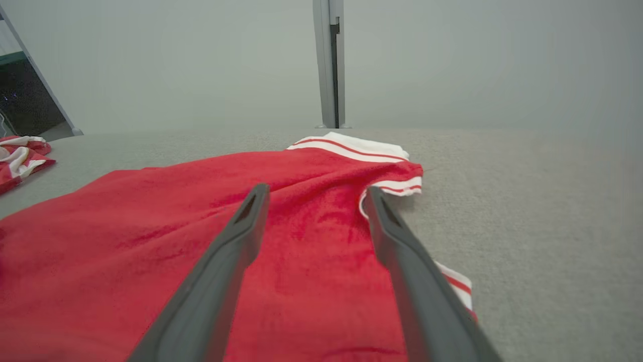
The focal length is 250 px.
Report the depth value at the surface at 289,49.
59.6 cm.

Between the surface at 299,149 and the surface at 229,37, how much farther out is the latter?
33.5 cm.

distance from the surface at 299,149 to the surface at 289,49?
43.3 cm.

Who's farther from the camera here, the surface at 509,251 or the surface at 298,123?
The surface at 298,123.

